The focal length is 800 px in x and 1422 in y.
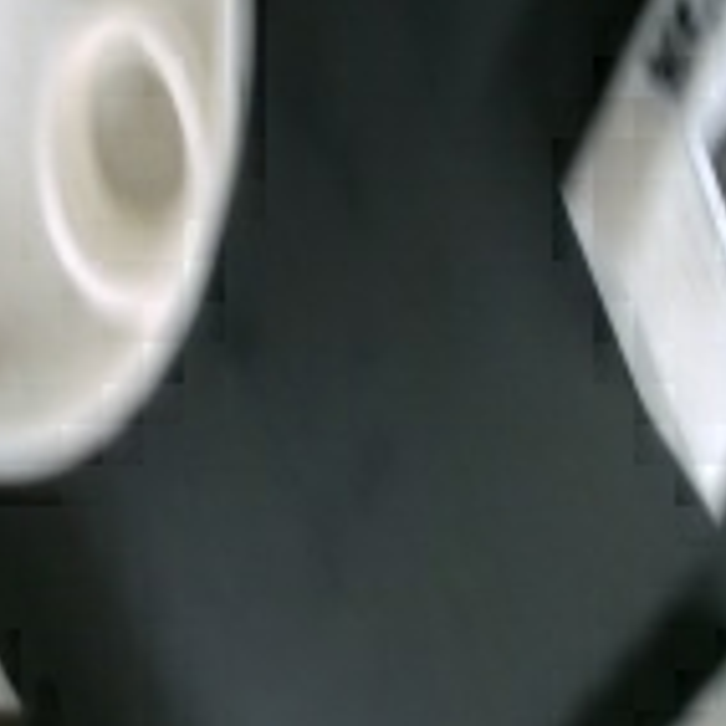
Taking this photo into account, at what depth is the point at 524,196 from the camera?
0.190 meters

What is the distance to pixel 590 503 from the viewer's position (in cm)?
20.3

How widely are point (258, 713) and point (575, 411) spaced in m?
0.091

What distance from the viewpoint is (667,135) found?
6.35 inches

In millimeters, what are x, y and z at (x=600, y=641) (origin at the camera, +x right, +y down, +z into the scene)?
(61, 40, 209)

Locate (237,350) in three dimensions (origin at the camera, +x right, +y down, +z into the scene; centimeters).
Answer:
(-3.0, -0.2, 19.2)

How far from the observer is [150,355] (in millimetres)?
161

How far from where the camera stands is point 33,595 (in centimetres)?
19.9

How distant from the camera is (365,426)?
0.197 metres

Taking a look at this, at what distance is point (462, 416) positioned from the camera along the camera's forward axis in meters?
0.198

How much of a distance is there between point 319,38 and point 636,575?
11.0 cm

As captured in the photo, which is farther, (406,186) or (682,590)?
(682,590)

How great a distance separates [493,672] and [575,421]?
0.139 feet

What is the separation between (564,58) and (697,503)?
73 mm

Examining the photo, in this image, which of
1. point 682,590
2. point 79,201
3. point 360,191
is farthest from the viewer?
point 682,590

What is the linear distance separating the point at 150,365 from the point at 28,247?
1.45 inches

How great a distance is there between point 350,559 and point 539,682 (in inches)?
2.09

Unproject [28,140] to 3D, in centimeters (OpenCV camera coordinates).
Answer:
(-7.2, -2.7, 17.4)

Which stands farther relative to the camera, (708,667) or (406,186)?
(708,667)

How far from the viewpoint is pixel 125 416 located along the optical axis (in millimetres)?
193

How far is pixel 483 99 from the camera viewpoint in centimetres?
18.5

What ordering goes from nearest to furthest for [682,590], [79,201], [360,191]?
[79,201], [360,191], [682,590]
